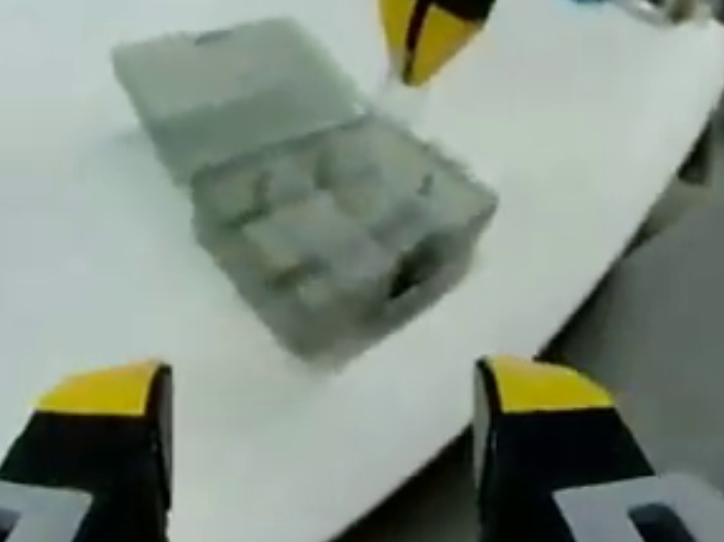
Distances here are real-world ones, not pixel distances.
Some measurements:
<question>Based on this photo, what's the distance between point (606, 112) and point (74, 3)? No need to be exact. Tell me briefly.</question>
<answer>About 652 mm apart.</answer>
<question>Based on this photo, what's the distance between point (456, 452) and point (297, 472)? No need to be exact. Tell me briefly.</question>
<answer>About 93 mm apart.</answer>
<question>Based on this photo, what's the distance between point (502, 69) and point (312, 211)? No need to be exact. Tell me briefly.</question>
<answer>About 421 mm apart.</answer>
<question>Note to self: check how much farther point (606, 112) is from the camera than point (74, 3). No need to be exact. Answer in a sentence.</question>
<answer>The gap is 107 mm.</answer>
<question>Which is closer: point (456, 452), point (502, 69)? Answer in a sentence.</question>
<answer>It's point (456, 452).</answer>
